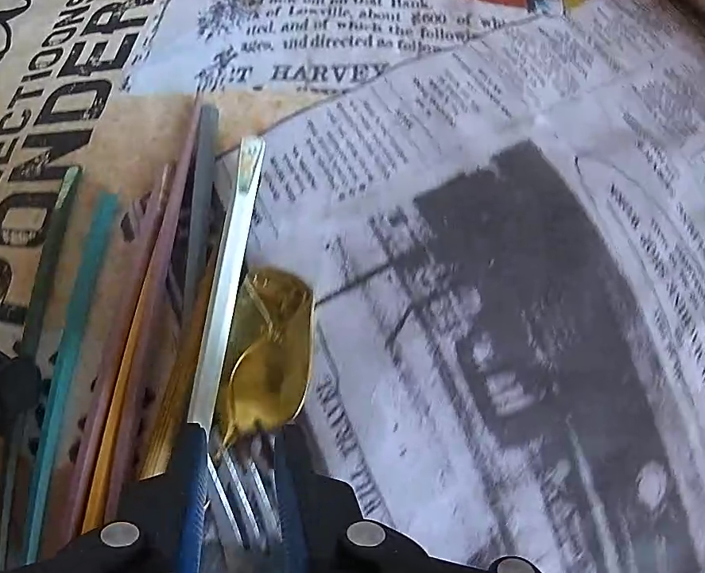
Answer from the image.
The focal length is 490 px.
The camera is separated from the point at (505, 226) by 15.5 centimeters.
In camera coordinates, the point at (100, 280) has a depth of 15.7 centimeters.
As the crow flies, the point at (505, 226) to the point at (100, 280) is 14.0 centimeters.
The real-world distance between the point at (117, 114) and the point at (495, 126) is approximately 15.4 centimeters.
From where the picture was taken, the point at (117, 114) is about 18.6 centimeters away.
